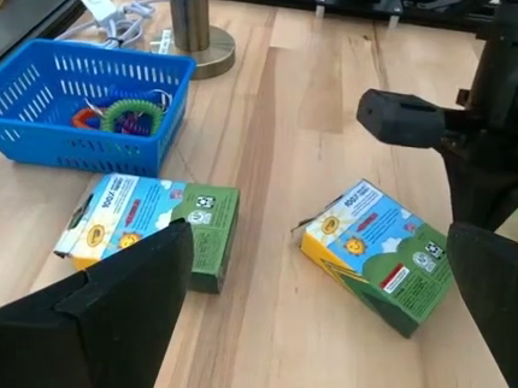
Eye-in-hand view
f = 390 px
**Question:** Turning the camera which way, right or left, would succeed in moving the green coil toward the centre of the frame?
**Answer:** left

**Question:** If the green coil were slid sideways to the farther side edge of the photo, which edge would it reach, right or left?
**Answer:** right

